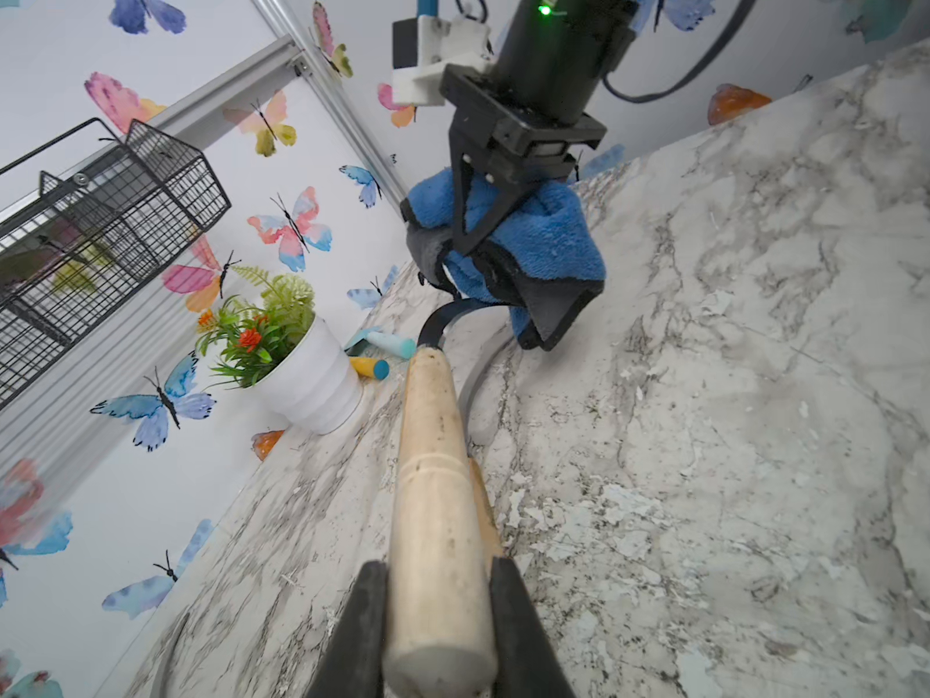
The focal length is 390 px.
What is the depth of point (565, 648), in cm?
20.6
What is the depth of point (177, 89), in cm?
56.2
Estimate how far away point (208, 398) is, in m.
0.584
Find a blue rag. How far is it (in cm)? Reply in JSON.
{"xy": [536, 267], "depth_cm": 23.3}
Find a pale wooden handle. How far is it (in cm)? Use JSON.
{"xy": [439, 652], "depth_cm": 6.3}
